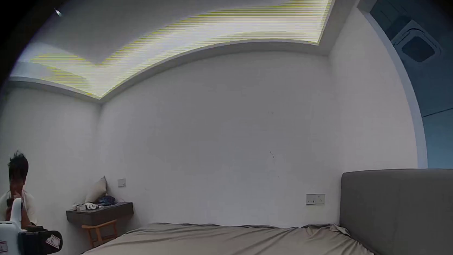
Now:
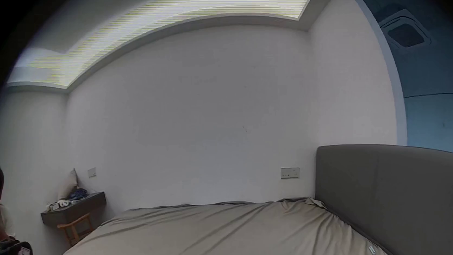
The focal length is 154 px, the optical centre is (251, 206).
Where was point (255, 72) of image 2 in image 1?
[282, 99]
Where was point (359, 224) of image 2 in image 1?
[381, 251]
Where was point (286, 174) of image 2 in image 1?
[311, 200]
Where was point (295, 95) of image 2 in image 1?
[320, 122]
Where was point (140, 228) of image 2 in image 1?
[164, 241]
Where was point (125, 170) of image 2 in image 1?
[155, 185]
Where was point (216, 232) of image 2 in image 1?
[240, 253]
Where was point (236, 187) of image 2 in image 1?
[262, 211]
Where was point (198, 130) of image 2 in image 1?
[227, 154]
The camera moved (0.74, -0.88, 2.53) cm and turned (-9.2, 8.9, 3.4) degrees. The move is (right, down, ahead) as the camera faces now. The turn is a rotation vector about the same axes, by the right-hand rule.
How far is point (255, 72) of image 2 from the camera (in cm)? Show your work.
Same point in image 1: (282, 99)
Lens distortion: too large to triangulate
Estimated depth ≈ 101.3 cm
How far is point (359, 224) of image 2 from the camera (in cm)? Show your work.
Same point in image 1: (381, 251)
Lens distortion: too large to triangulate
Estimated depth ≈ 76.9 cm
